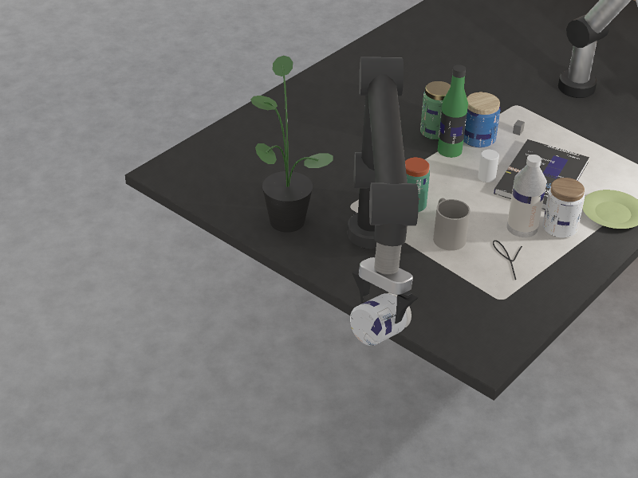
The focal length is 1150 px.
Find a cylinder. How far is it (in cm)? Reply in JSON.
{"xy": [488, 166], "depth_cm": 266.1}
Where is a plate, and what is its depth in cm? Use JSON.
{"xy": [612, 209], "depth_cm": 261.7}
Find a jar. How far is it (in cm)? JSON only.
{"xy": [377, 319], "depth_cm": 210.3}
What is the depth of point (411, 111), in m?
2.920
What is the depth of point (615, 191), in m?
2.652
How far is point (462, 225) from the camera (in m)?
2.458
